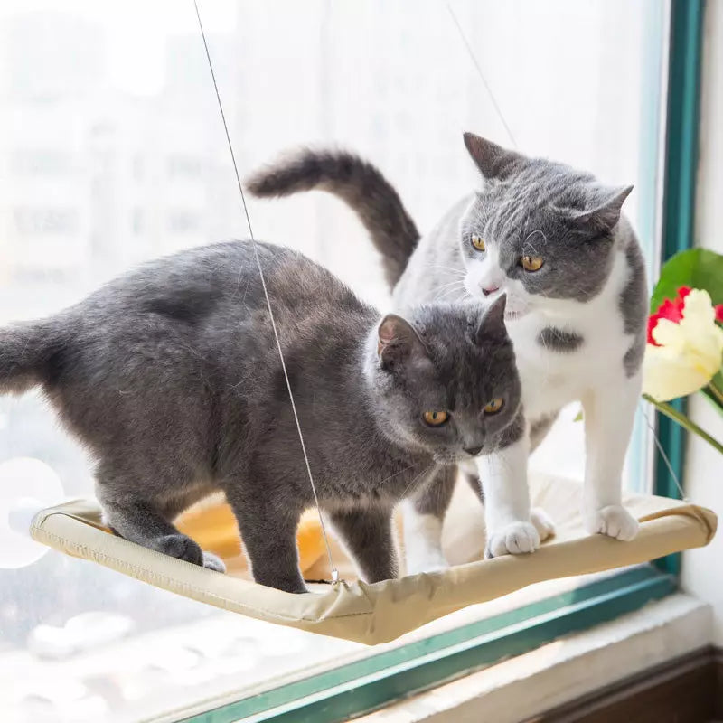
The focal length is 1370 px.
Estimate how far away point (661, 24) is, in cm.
167.6
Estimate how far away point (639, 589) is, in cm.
168.6
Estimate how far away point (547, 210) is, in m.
1.084
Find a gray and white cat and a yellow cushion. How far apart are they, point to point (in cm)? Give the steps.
Gray and white cat: pixel (545, 317), depth ≈ 114.2 cm
Yellow cushion: pixel (389, 595), depth ≈ 96.6 cm
Offset in the image plane ≈ 24.2 cm
Depth offset = 114.2 − 96.6 = 17.6 cm
Total distance = √(offset in the image plane² + depth offset²) = √(24.2² + 17.6²) = 29.9 cm
